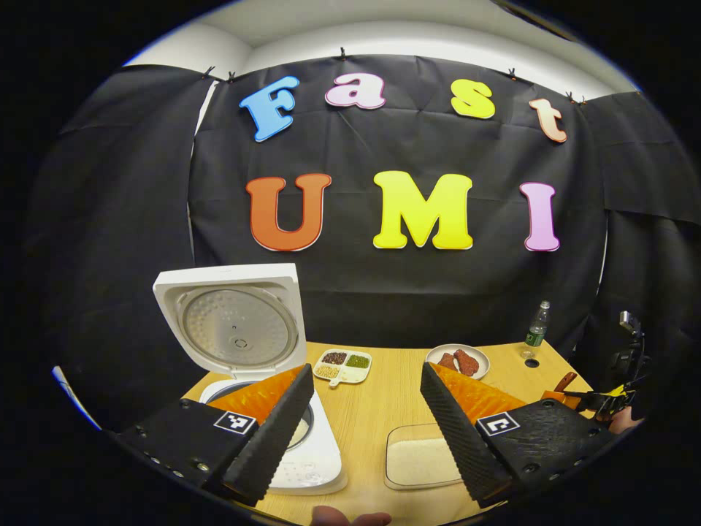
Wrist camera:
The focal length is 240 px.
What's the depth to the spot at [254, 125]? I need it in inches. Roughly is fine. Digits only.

27

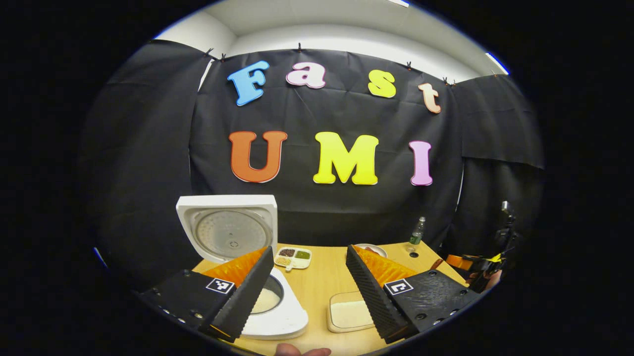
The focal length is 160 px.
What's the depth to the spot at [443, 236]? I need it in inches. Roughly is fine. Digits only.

31

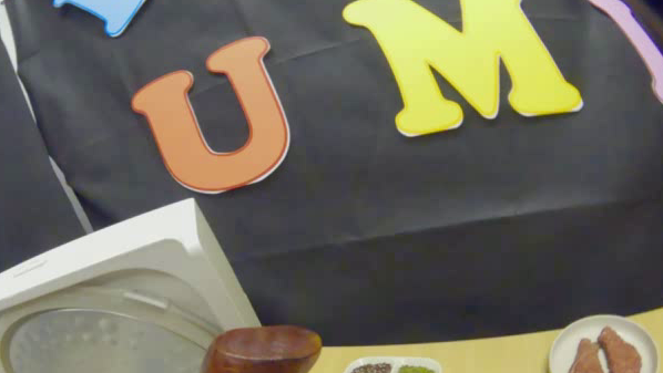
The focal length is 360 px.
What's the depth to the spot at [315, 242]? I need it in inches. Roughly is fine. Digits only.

24

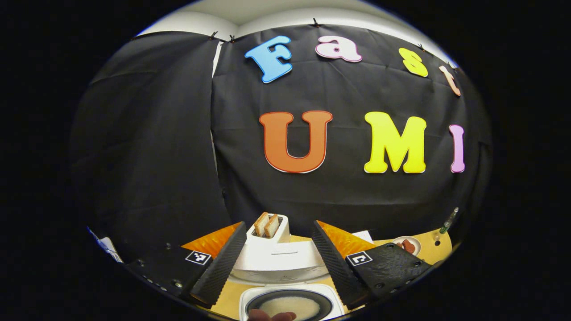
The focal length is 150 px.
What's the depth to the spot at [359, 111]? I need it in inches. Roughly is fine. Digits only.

19

